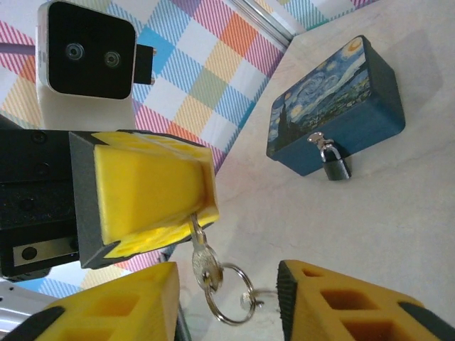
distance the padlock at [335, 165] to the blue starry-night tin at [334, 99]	85 mm
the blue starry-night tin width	197 mm
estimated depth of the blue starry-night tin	351 mm
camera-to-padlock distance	369 mm
